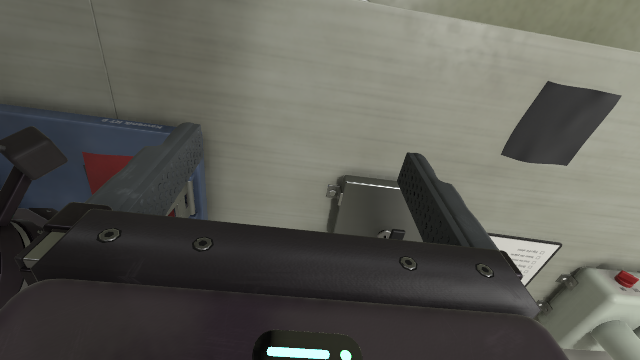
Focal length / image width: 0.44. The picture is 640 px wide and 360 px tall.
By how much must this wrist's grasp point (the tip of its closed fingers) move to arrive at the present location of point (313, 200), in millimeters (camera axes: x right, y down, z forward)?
(-4, 53, 387)

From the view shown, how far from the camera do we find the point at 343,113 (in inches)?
18.06

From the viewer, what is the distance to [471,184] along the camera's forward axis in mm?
538

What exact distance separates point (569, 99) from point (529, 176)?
14.2 cm

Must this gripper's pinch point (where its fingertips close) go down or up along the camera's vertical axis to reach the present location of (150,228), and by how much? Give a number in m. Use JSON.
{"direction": "down", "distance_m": 0.026}

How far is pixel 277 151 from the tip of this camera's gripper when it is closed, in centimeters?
33.7

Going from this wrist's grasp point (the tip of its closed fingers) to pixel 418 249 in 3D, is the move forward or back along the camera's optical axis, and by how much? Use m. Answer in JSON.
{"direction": "back", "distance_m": 0.084}

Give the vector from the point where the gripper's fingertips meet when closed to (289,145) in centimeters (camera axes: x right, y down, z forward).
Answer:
(-4.3, -4.3, 32.4)

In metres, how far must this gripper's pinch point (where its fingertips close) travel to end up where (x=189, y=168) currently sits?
0.060

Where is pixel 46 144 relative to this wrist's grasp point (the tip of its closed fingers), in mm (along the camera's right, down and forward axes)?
(-168, -9, 26)

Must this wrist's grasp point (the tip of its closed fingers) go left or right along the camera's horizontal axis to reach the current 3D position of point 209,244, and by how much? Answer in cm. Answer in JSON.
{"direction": "left", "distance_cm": 1.8}

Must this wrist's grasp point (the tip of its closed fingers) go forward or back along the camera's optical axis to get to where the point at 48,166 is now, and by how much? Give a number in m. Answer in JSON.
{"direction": "forward", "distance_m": 0.033}

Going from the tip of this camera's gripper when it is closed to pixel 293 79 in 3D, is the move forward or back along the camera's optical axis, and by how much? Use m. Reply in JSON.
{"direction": "forward", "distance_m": 0.266}

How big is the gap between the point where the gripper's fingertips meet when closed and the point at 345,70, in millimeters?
301

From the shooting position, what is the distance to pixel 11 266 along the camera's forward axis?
0.608 feet

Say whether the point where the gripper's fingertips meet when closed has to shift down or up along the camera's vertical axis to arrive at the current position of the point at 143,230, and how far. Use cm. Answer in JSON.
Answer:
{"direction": "down", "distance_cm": 2.6}

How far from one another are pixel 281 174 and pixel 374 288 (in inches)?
18.09

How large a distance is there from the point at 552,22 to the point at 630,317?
1060mm

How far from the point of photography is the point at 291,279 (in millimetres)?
64

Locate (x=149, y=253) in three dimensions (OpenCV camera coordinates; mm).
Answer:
(-37, 16, 64)
